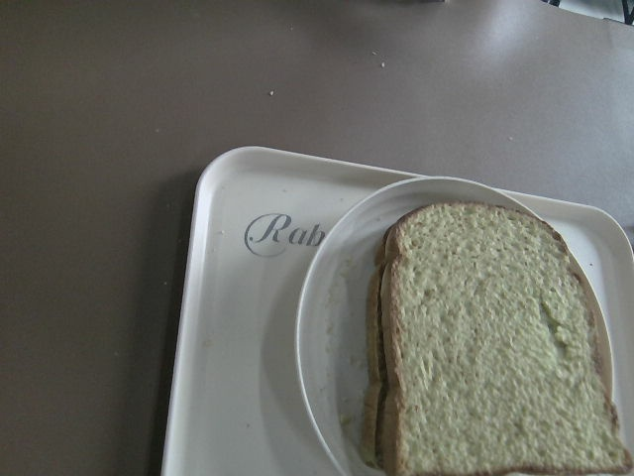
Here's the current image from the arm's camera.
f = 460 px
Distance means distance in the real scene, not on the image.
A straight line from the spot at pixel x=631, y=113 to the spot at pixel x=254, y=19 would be 13 inches long.
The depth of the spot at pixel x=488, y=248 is 11 inches.
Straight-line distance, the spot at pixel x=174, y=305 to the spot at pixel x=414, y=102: 8 inches.
